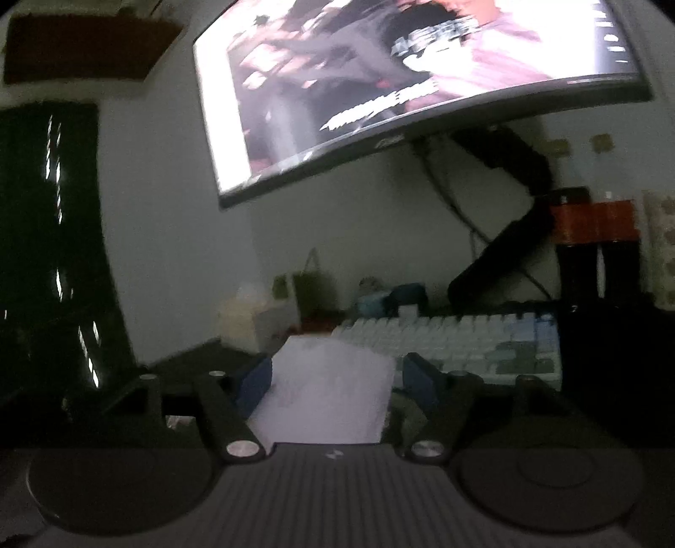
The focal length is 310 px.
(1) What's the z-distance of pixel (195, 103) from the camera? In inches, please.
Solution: About 35.4 in
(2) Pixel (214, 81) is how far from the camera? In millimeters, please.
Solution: About 427 mm
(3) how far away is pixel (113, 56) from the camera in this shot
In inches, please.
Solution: About 33.7 in
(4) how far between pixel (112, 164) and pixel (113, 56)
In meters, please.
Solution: About 0.524 m
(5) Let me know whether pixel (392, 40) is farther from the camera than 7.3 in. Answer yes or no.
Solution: Yes
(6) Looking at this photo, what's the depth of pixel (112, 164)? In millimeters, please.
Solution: About 1058 mm
